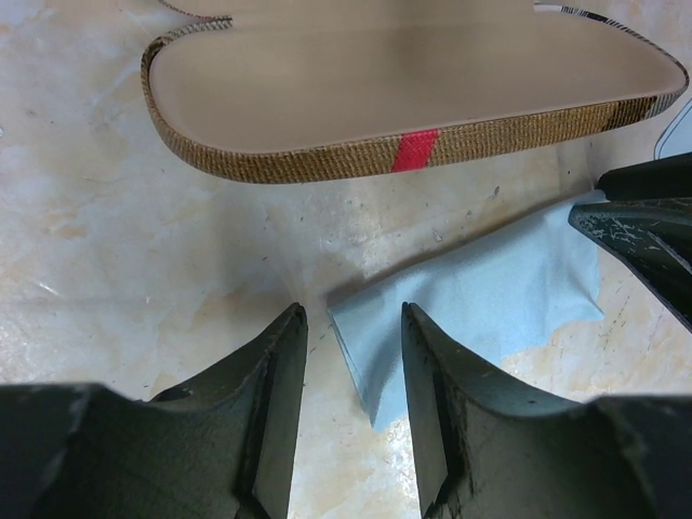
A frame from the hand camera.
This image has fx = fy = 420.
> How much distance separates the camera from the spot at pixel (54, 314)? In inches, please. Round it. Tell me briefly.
The camera is 5 inches from the spot at pixel (54, 314).
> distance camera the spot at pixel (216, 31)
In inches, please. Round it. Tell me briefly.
Roughly 5 inches from the viewpoint.
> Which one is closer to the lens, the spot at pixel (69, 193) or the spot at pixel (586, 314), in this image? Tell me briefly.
The spot at pixel (69, 193) is closer.
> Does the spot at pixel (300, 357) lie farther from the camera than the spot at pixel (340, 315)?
No.
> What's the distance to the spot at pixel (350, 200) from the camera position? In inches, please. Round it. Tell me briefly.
Its depth is about 6 inches.
